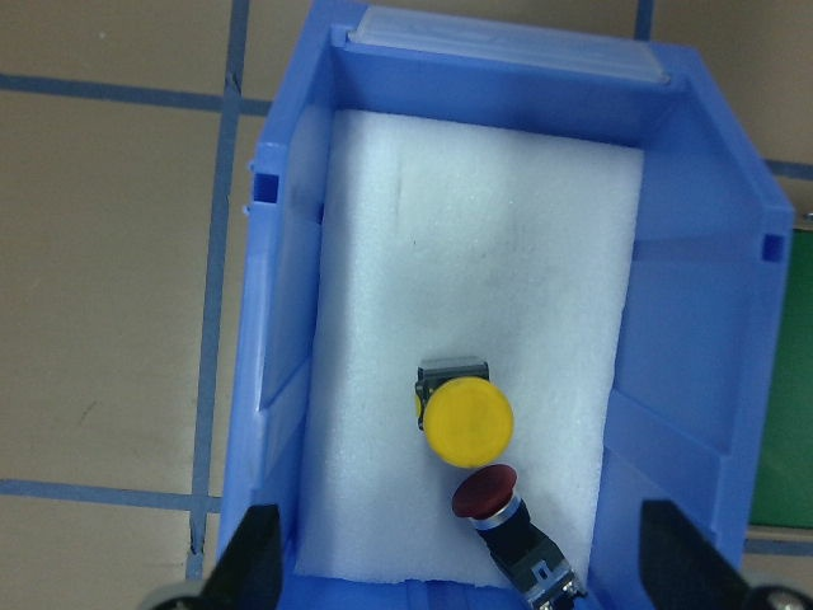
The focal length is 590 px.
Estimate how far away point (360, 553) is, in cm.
33.2
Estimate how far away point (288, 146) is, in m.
0.213
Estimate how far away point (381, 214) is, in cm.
31.9
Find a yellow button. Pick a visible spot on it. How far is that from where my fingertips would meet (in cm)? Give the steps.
Where the fingertips would meet: pixel (455, 518), depth ~ 16.0 cm
Yellow button: pixel (466, 418), depth ~ 25.0 cm
Forward = object depth - fingertip depth = 25.0 - 16.0 = 9.0 cm
Right of the fingertips ~ 1.2 cm
Down from the fingertips ~ -1.0 cm
Total distance = sqrt(forward**2 + right**2 + down**2) = sqrt(9.0**2 + 1.2**2 + (-1.0)**2) = 9.1 cm
